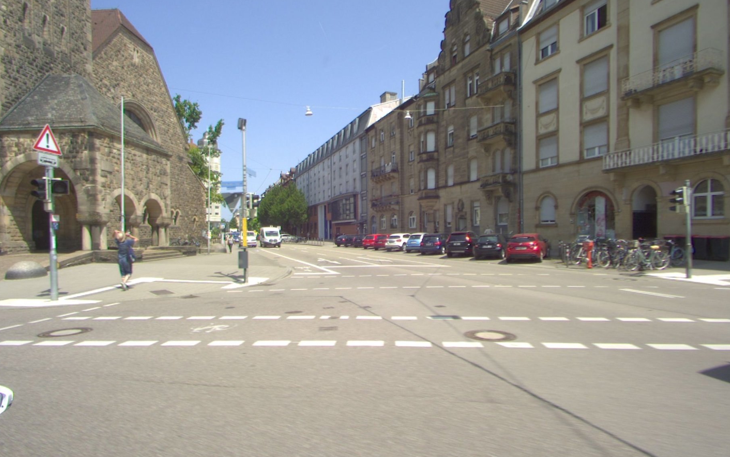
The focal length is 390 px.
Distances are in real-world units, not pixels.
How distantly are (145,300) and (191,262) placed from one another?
1152cm

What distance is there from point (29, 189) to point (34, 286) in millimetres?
12779

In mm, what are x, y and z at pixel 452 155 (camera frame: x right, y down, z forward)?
(8204, -6523, 37093)

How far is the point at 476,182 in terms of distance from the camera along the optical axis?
3376cm

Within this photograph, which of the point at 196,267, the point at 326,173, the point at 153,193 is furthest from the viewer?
the point at 326,173

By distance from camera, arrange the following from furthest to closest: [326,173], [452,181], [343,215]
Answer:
[326,173] > [343,215] > [452,181]

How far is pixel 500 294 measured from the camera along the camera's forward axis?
35.2 ft

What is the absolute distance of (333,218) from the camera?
70023mm

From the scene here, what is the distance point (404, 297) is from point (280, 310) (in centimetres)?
340

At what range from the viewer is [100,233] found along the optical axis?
2055cm

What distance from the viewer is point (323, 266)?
21270 millimetres

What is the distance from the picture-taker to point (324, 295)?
1109cm

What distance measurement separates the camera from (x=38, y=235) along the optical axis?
2249cm

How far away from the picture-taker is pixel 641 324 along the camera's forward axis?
6.89m

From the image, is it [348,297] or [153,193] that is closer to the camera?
[348,297]

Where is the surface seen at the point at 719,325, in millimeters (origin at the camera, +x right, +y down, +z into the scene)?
(6033, 1589, 6736)

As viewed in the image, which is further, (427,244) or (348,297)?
(427,244)

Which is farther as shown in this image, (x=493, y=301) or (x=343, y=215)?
(x=343, y=215)

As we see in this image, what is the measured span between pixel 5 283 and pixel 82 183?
7.83 metres

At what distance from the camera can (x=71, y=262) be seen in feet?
60.1

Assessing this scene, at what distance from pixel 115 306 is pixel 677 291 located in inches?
603

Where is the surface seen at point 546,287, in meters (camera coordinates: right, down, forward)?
(5.59, 1.74, 12.12)

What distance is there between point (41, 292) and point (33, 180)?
14.5 metres
